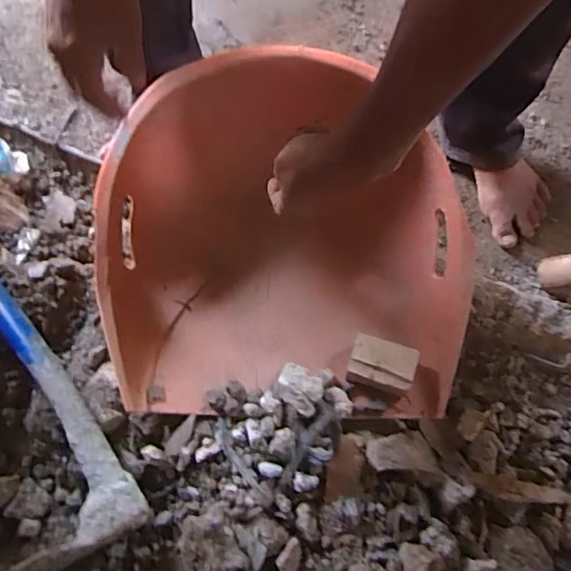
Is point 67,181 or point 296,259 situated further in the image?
point 67,181

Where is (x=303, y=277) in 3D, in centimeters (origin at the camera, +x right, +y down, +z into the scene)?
(2.4, -1.1, 68.1)

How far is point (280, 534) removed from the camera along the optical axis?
1.735 feet

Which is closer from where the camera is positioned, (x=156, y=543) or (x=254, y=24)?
(x=156, y=543)

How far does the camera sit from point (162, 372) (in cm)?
58.0

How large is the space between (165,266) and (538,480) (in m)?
0.540

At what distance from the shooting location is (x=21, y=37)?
82.6 cm

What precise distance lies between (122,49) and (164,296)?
11.49 inches

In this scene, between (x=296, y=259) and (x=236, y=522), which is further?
(x=296, y=259)

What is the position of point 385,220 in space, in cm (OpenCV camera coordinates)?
(13.5, -8.7, 68.4)

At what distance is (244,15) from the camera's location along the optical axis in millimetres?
839

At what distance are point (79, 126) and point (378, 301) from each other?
0.515m

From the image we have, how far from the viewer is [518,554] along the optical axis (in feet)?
1.902

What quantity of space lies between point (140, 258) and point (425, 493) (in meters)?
0.434

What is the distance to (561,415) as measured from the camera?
657 millimetres

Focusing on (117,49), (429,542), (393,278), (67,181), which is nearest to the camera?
(117,49)

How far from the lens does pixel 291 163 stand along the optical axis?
1.425 feet

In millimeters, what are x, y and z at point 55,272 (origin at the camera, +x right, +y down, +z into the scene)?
(-291, -16, 642)

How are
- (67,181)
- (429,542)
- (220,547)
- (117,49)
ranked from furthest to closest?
(67,181), (429,542), (220,547), (117,49)

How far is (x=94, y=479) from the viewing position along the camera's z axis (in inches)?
19.81

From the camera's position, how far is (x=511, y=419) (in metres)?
0.668

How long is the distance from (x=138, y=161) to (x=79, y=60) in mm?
235

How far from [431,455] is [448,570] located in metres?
0.120
